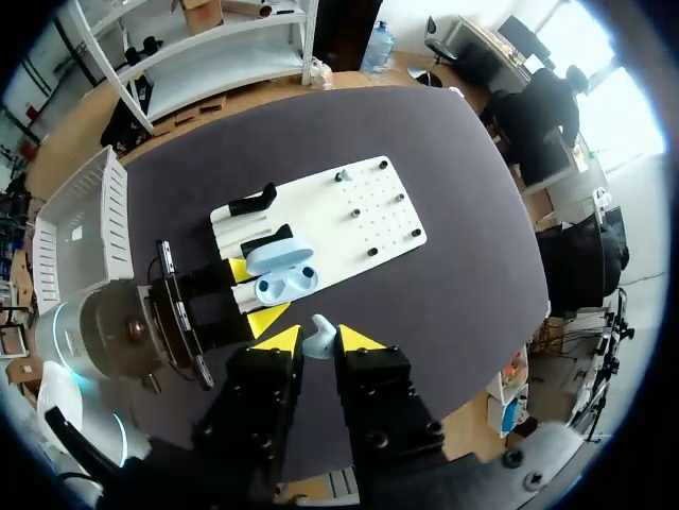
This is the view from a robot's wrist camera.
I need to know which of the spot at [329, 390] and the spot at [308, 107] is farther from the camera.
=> The spot at [308, 107].
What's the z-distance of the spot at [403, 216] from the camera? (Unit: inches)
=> About 13in.
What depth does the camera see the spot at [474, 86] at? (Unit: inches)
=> About 63in.
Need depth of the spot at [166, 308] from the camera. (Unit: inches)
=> About 6in.
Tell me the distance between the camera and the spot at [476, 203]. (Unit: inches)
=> About 15in.
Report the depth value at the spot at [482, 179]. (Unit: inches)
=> About 15in.
